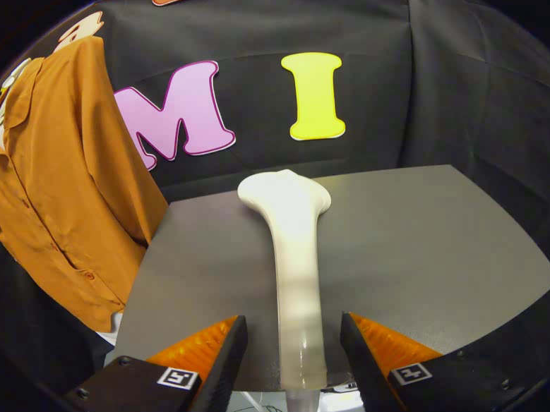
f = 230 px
How far into the scene is pixel (x=286, y=274), counting from the camera, in mm? Reply in plain English.
The camera is 179 millimeters from pixel (x=286, y=274).
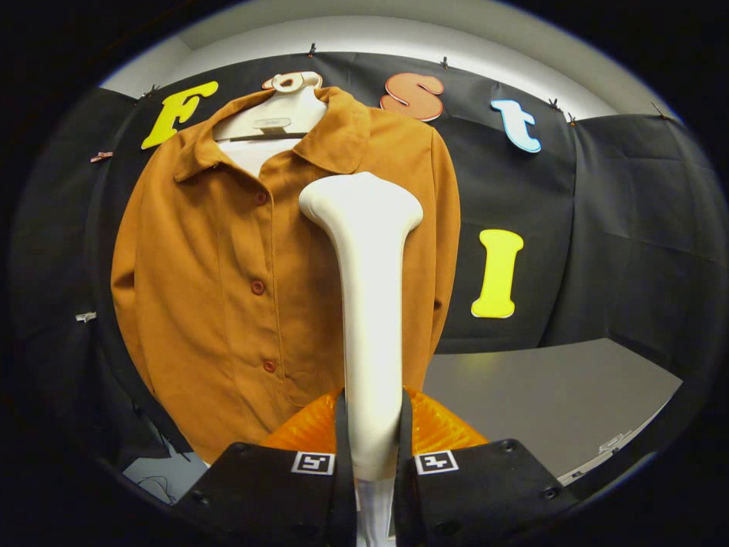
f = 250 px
How far into the scene is the garment steamer near (x=370, y=305), counting from the camera, in mm? Reply in plain English.
The camera is 118 millimeters from the garment steamer near (x=370, y=305).
